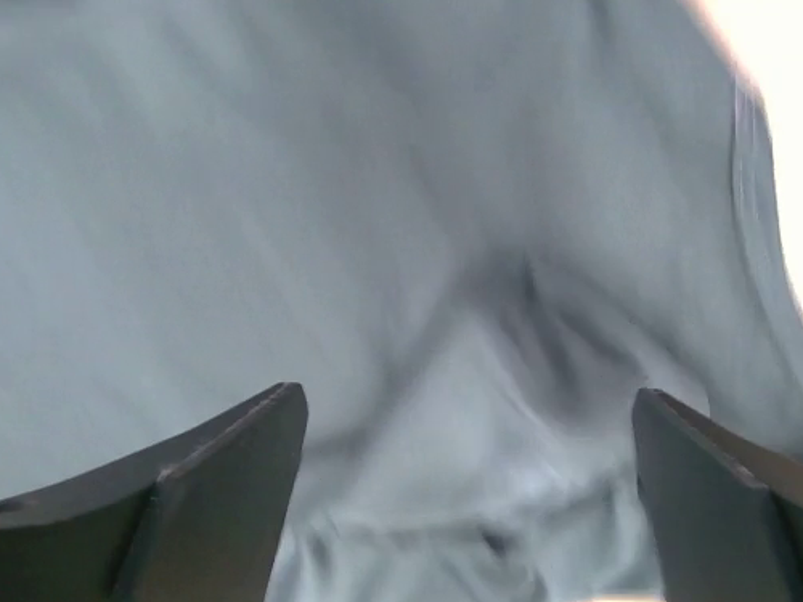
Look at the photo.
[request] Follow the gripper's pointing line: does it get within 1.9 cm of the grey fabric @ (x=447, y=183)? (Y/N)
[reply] Y
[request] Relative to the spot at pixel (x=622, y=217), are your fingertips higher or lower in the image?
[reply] lower
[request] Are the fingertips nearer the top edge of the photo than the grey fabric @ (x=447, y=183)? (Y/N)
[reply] N
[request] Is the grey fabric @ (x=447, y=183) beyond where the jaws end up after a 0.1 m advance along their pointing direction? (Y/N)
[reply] N
